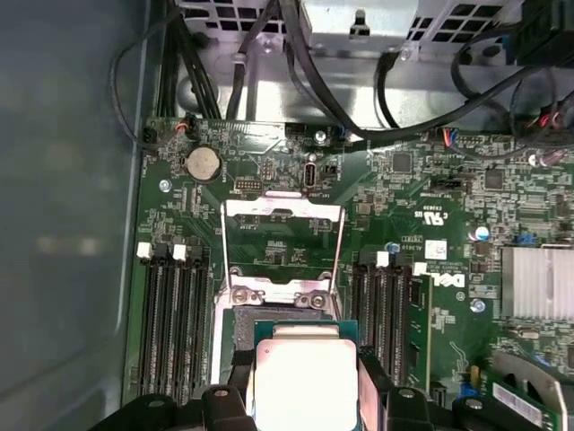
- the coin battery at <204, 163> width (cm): 2
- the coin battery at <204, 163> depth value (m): 0.22
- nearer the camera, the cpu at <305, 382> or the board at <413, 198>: cpu
